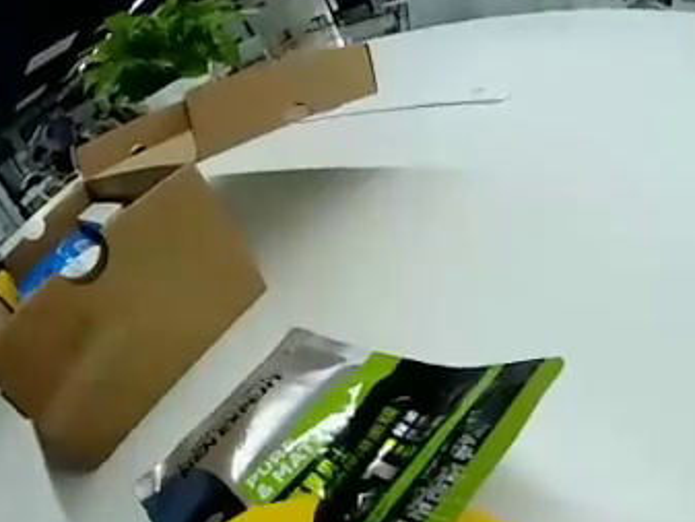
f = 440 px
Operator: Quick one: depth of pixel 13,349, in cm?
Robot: ~15 cm
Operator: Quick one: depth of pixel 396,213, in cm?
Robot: ~28 cm
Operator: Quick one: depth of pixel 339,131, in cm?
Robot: ~47 cm
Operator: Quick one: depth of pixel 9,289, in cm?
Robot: ~33 cm
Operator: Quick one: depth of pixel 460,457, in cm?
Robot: ~9 cm
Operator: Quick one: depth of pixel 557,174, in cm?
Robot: ~25 cm
